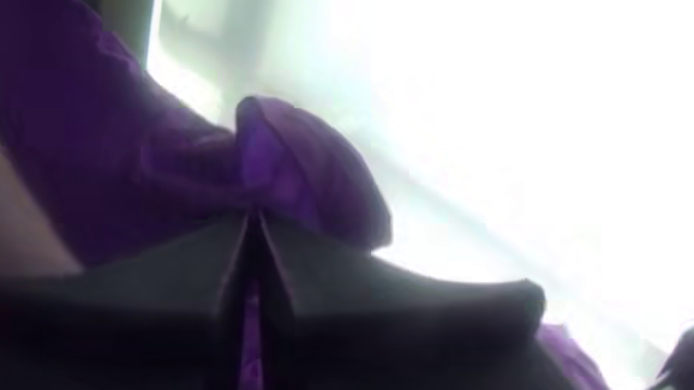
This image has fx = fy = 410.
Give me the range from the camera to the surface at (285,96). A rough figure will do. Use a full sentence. The surface at (285,96) has a depth from the camera of 996mm.
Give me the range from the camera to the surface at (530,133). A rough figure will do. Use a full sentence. The surface at (530,133) has a depth from the camera of 703mm.
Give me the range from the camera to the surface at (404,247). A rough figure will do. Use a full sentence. The surface at (404,247) has a depth from the camera of 903mm.
